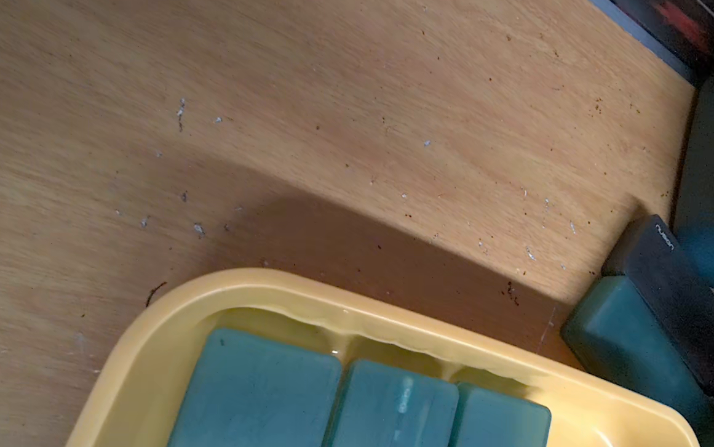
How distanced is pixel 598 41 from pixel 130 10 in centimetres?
36.6

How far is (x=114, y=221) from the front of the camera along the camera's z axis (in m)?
0.257

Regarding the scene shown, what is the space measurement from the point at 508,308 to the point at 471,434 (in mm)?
97

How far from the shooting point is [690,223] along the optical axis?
0.320 metres

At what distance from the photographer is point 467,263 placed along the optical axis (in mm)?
297

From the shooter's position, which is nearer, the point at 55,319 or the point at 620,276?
the point at 55,319

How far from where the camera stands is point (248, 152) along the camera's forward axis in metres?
0.280

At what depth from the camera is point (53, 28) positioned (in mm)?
272

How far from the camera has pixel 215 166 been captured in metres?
0.274

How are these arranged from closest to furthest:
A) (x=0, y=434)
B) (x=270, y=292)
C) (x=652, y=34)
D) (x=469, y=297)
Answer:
(x=270, y=292) → (x=0, y=434) → (x=469, y=297) → (x=652, y=34)

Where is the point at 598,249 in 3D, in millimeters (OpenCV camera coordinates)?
(212, 20, 328)

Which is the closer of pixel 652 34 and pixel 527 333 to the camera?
pixel 527 333

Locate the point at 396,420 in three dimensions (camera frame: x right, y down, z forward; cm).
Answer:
(2.3, 10.8, 23.4)

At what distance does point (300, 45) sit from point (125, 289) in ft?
0.568

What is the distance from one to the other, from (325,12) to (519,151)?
17.0 centimetres

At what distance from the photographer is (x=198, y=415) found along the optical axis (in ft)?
0.707

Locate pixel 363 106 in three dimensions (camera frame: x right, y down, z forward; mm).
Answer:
(8, -74, 304)

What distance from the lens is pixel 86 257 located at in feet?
0.823

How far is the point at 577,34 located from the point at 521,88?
93 millimetres

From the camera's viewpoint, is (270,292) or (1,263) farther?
(1,263)

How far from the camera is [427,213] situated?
0.979 ft

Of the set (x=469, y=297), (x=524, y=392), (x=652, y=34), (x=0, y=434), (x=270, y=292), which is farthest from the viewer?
(x=652, y=34)

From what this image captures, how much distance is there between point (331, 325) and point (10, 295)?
0.149 meters
